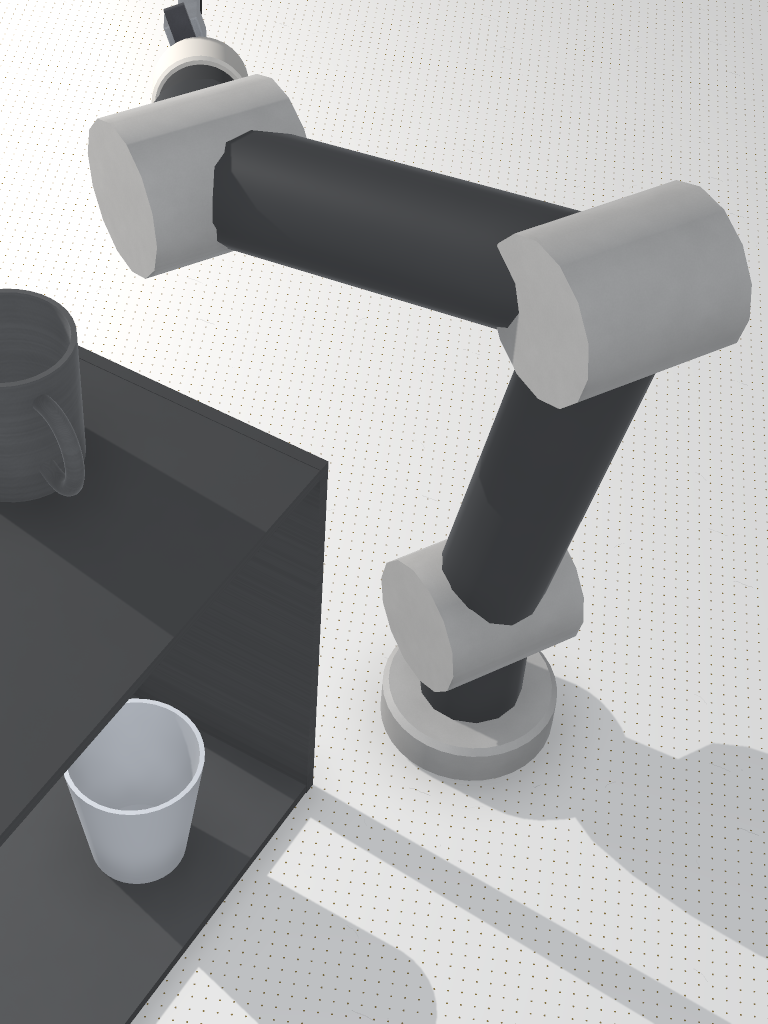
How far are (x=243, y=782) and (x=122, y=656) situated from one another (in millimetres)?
332

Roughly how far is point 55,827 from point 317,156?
0.483 metres

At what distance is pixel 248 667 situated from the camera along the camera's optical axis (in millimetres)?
1257

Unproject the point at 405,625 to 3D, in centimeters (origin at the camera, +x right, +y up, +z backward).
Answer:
(1.4, -7.3, -128.0)

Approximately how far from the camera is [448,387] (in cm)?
159.1

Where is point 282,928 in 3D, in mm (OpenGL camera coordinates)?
(-64, -261, -1247)

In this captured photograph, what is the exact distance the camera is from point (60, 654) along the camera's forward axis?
99.7 centimetres

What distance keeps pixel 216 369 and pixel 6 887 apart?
0.501m

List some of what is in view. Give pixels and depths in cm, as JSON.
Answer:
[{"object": "cup", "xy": [134, 779], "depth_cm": 127.5}]

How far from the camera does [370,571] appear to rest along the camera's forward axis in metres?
1.453

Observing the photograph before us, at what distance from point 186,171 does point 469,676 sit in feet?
1.239

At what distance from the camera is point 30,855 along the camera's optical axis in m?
1.264

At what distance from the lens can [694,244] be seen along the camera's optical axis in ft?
3.193

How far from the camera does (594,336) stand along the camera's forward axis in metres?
0.950

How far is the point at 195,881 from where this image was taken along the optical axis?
125.7 cm

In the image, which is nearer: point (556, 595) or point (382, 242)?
point (382, 242)

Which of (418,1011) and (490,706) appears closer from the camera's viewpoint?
(418,1011)

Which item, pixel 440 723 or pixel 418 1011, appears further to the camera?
pixel 440 723
